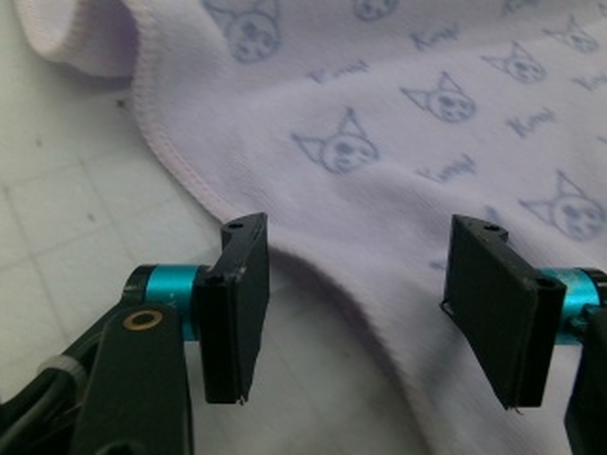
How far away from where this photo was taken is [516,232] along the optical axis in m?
0.118

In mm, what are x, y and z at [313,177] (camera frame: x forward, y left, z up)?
(120, -3, 15)

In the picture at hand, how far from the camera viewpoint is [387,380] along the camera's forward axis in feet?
0.336

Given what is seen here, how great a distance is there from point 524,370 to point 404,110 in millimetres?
108

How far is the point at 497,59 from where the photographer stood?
183 millimetres

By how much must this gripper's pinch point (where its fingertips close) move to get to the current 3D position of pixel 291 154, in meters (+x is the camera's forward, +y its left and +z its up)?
(0.012, 0.018, 0.030)

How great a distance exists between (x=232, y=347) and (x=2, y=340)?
0.196 ft

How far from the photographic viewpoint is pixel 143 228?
0.114 m

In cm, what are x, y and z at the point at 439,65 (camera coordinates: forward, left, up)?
(17.3, -5.8, 6.9)

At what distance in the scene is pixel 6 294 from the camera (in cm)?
9.9

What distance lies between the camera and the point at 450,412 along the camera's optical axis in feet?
0.329

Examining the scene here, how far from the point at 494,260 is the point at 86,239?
3.89 inches

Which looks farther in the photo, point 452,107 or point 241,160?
point 452,107

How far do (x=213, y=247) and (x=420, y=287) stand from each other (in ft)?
0.184

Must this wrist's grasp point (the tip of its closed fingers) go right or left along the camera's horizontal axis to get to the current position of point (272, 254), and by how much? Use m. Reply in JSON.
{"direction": "left", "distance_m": 0.021}

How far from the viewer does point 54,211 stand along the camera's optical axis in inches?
4.43

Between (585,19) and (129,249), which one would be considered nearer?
(129,249)

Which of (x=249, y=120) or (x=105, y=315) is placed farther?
(x=249, y=120)

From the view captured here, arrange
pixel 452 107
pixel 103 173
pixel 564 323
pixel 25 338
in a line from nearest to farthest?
pixel 564 323, pixel 25 338, pixel 103 173, pixel 452 107

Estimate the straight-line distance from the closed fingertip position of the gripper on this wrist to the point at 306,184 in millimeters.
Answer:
24

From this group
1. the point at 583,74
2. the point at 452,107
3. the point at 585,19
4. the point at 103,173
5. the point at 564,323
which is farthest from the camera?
the point at 585,19

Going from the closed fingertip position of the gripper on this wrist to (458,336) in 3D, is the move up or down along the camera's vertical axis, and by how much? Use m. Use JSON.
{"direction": "down", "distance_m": 0.018}

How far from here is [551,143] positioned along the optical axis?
15.8cm

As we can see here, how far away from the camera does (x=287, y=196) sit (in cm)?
11.3

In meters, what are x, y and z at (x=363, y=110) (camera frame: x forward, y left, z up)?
(0.146, -0.021, 0.042)
